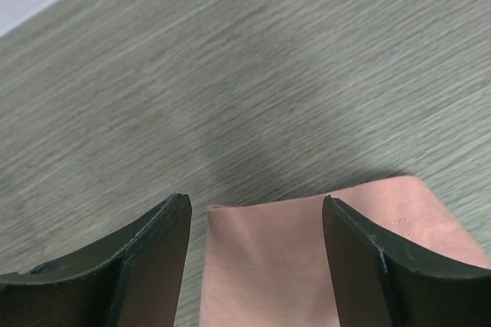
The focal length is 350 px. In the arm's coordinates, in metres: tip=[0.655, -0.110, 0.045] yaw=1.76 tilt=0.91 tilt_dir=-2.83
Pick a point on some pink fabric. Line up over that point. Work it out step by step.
Pink fabric: pixel (269, 315)
Going straight down, the gripper lands at: (262, 199)
Offset right in the image ≈ 0.004 m
Offset up in the image ≈ -0.054 m
Image right, in the arm's axes = (cos(yaw), sin(yaw)) = (cos(1.76), sin(1.76)) = (-0.188, 0.982)
Image up, in the arm's axes = (-sin(yaw), cos(yaw)) = (-0.982, -0.188)
Move = offset right * image right + offset up * image up = 0.004 * (-0.188, 0.982) + (-0.054) * (-0.982, -0.188) = (0.052, 0.014) m
Target = tip + move = (0.655, -0.110) + (0.052, 0.014) = (0.707, -0.096) m
Length of the move = sqrt(0.052^2 + 0.014^2) = 0.054 m
Lined up before moving (within 0.02 m)? 0.054 >= 0.02, so no
